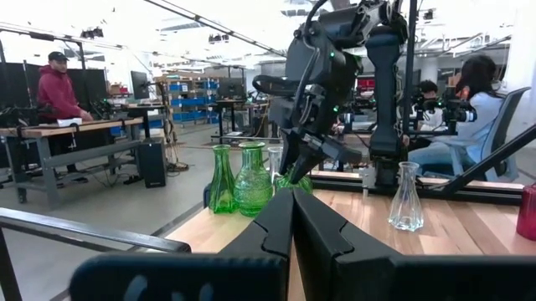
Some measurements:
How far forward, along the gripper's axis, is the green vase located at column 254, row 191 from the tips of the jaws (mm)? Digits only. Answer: 353
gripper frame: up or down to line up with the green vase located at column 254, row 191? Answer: down
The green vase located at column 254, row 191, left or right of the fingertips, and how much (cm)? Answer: left by 4.0
